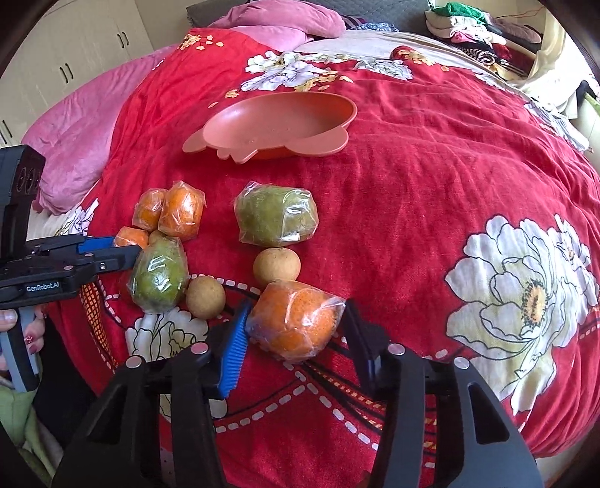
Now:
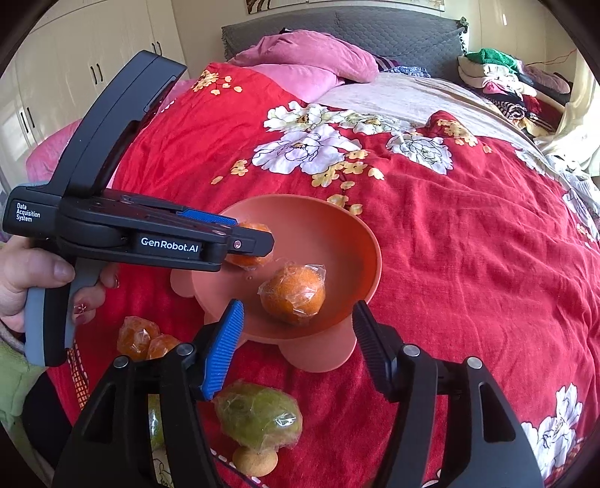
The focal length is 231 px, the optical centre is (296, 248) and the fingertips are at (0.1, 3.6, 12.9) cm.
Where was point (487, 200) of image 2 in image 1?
[441, 89]
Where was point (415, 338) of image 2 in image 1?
[396, 145]
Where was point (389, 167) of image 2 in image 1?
[355, 76]
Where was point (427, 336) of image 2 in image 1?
[405, 144]
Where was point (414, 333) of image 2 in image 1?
[393, 143]
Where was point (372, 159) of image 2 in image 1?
[342, 73]
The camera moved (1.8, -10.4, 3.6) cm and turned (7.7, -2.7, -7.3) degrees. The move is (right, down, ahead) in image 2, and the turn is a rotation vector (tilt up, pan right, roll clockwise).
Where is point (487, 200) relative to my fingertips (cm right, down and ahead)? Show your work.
Match in image 1: (441, 89)
Lens distortion: too large to triangulate
Depth: about 18.6 cm
Right of the camera: about 21.1 cm
Down from the camera: about -5.3 cm
From the fingertips = (right, down, depth) - fingertips = (21.1, -5.3, 18.6) - (0.1, 3.6, 12.9) = (21.0, -8.9, 5.7) cm
If I closed now, would that point be between the fingertips? no
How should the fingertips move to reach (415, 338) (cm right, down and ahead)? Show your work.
Match in image 1: (396, 145)
Lens distortion: too large to triangulate
Depth: about 12.3 cm
Right of the camera: about 7.4 cm
Down from the camera: about 5.6 cm
From the fingertips = (right, down, depth) - fingertips = (7.4, 5.6, 12.3) - (0.1, 3.6, 12.9) = (7.3, 2.0, -0.6) cm
If I closed now, would that point be between the fingertips? no
